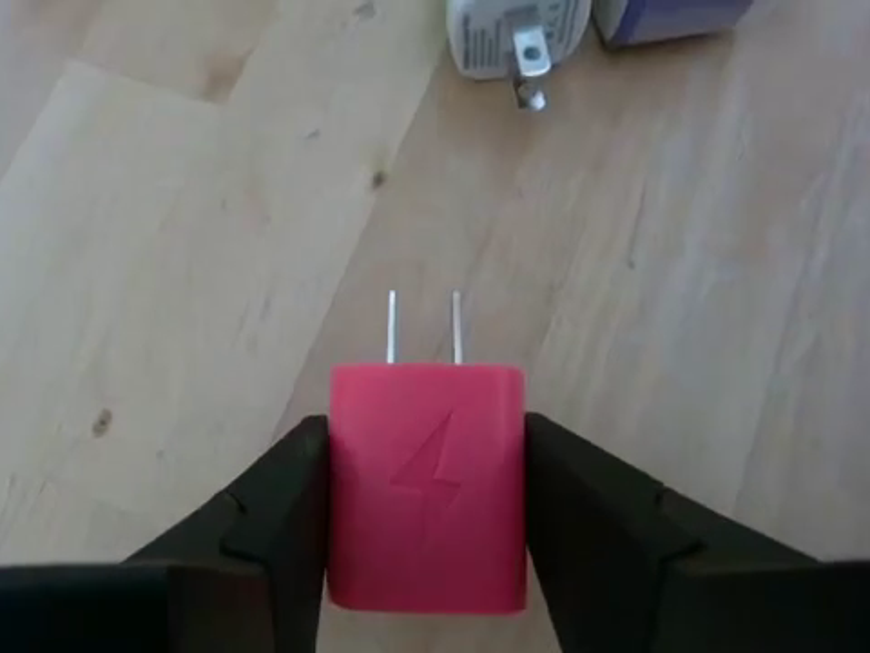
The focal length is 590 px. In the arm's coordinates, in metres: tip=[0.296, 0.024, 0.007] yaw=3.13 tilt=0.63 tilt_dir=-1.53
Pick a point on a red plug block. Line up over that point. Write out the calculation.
Red plug block: at (426, 488)
Where the gripper would land: (417, 435)
Gap right in the picture ≈ 0.001 m
Gap up in the picture ≈ -0.010 m
Picture right, in the arm's axes = (cos(yaw), sin(yaw)) = (cos(3.13), sin(3.13)) = (-1.000, 0.012)
Picture up, in the arm's axes = (-sin(yaw), cos(yaw)) = (-0.012, -1.000)
Move = gap right × picture right + gap up × picture up = 0.001 × (-1.000, 0.012) + (-0.010) × (-0.012, -1.000) = (-0.001, 0.010) m
Target = tip + move = (0.296, 0.024) + (-0.001, 0.010) = (0.295, 0.034) m
Distance to move = √((-0.001)² + 0.010²) = 0.010 m
Already lined up (within 0.02 m)? 0.010 < 0.02, so yes
